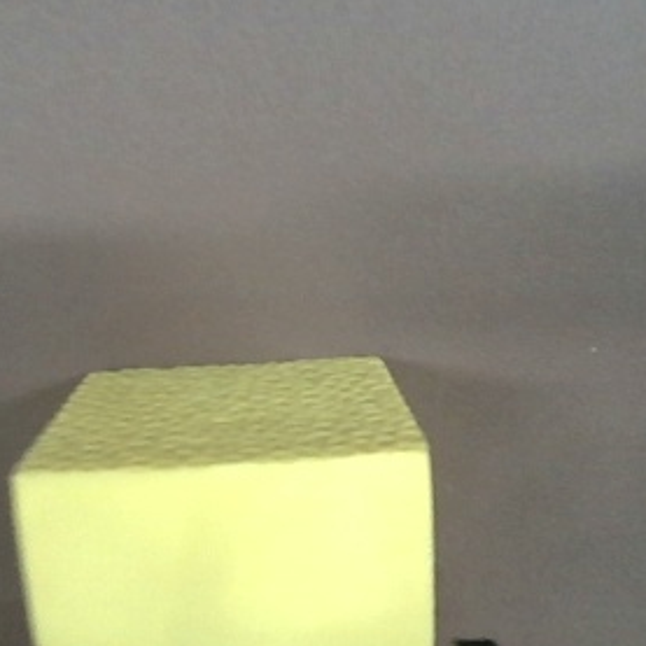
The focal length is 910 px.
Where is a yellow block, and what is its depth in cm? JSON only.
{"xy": [225, 528], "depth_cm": 12.7}
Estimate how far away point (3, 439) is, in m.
0.19
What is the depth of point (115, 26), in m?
0.16
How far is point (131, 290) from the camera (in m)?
0.18
